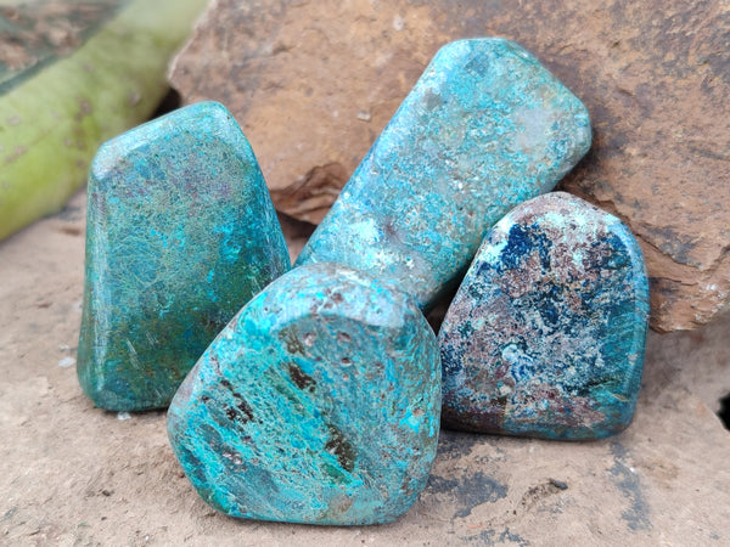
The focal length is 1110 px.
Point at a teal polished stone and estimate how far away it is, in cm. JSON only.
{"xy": [170, 253], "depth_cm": 19.0}
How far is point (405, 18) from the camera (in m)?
0.23
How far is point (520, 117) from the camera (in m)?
0.20
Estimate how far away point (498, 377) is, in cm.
19.3
